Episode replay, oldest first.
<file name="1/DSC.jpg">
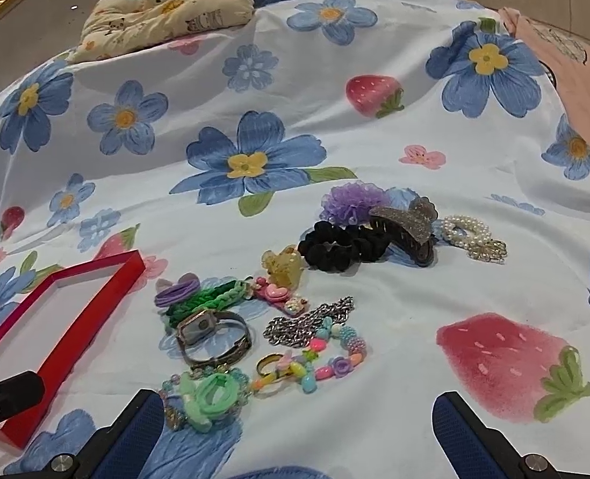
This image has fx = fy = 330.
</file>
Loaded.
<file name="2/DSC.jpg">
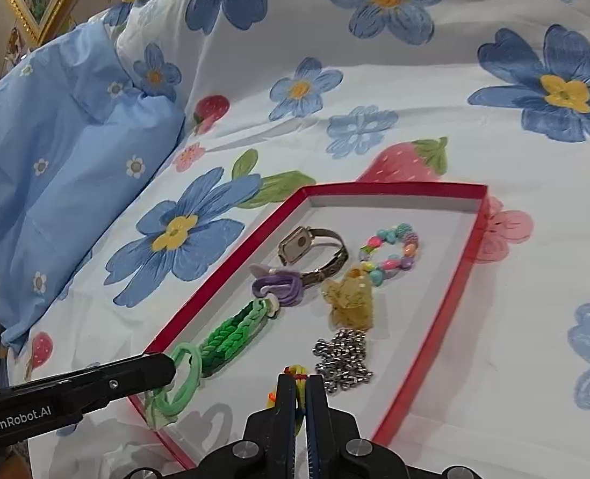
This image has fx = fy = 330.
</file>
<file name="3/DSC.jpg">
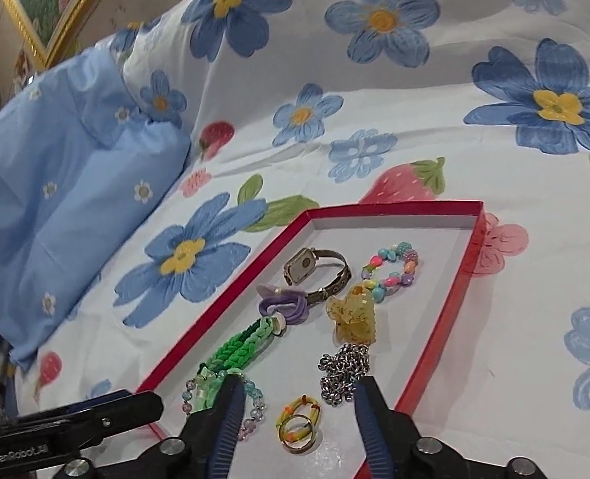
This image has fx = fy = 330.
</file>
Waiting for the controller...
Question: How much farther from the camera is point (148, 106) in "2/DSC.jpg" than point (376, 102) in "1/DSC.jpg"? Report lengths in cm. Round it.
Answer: 11 centimeters

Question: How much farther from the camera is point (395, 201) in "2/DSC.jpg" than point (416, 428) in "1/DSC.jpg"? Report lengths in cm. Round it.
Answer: 16 centimeters

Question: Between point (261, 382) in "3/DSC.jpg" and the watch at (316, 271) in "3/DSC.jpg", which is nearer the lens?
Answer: point (261, 382) in "3/DSC.jpg"

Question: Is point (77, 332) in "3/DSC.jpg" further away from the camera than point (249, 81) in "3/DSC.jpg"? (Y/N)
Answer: N

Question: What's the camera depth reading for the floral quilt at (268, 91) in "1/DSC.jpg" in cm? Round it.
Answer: ~61 centimeters

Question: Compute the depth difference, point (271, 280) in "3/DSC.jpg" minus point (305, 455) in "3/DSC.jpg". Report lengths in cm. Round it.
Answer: ~17 centimeters

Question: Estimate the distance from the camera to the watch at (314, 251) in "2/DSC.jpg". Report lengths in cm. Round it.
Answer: ~31 centimeters

